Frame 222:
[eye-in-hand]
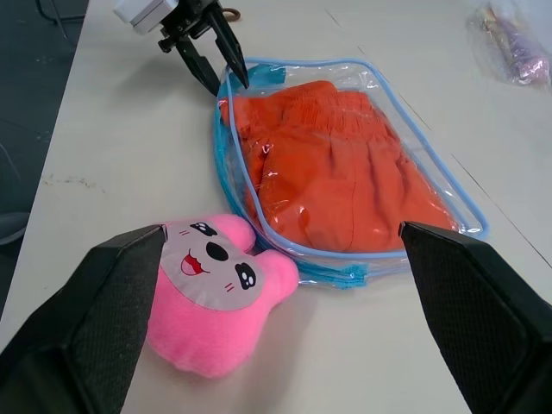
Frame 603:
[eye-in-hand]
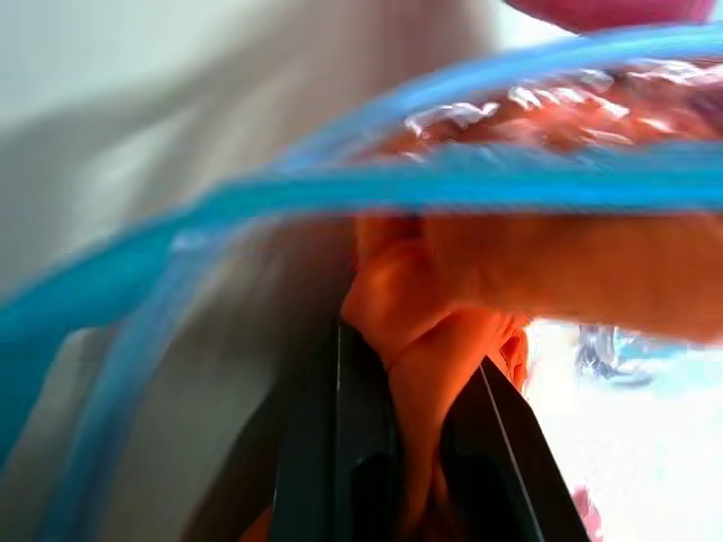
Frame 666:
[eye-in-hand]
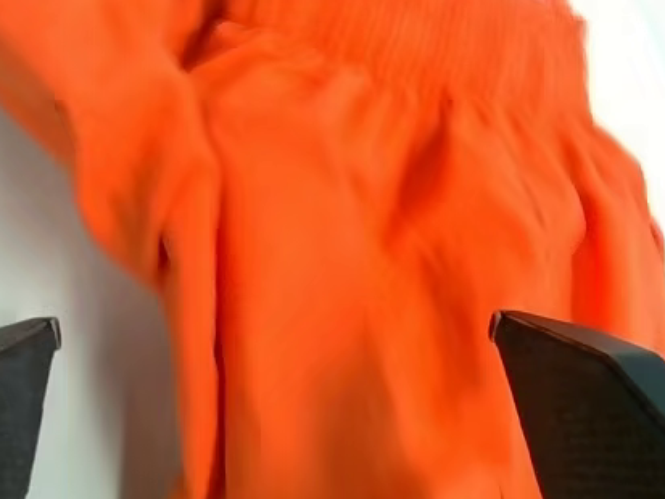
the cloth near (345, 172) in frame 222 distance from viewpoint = 28.5 cm
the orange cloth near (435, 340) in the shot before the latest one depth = 6.5 cm
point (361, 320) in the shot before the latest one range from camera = 6.7 cm
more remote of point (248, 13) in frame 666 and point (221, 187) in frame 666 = point (248, 13) in frame 666
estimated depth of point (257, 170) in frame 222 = 28.2 cm
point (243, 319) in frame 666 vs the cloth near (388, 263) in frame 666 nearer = point (243, 319) in frame 666
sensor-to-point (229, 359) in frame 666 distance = 9.8 cm
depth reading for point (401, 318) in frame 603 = 6.6 cm
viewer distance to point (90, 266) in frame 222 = 7.0 cm
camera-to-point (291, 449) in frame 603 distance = 6.0 cm
